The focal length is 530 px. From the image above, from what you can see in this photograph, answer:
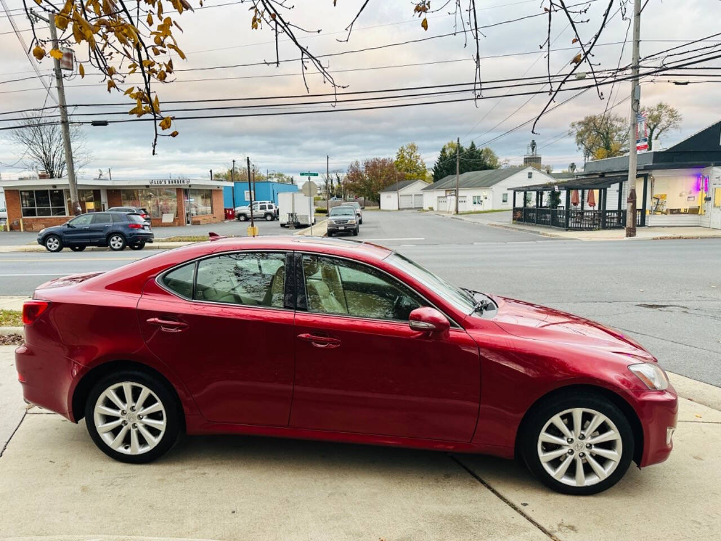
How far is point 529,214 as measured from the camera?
37188 mm

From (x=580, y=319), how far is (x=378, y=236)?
2596cm

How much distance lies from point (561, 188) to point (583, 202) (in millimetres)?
4112

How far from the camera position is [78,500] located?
3174 millimetres

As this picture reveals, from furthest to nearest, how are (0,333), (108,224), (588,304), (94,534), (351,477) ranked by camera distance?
(108,224)
(588,304)
(0,333)
(351,477)
(94,534)

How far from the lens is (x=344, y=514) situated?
3.04 meters

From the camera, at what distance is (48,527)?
9.52ft

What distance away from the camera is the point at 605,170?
37406mm

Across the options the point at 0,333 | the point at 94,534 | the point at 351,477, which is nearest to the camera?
the point at 94,534

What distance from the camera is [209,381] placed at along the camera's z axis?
3490 millimetres

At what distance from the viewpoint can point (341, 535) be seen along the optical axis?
9.32 feet

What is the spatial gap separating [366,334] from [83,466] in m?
2.16

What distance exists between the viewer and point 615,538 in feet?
9.30

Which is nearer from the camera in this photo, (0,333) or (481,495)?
(481,495)

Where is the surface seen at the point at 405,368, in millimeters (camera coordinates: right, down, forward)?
(286, 621, 3318)

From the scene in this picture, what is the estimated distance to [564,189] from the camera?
3369 cm

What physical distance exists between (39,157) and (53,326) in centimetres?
6186

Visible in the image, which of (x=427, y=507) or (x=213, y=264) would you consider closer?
(x=427, y=507)

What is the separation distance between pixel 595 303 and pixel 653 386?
6.40 meters

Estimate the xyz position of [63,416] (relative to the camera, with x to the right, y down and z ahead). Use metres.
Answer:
(-2.13, 1.05, 3.78)

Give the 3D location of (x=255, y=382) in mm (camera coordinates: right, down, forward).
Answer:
(-691, 740, 3459)

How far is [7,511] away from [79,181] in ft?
133

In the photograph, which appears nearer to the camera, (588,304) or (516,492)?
(516,492)
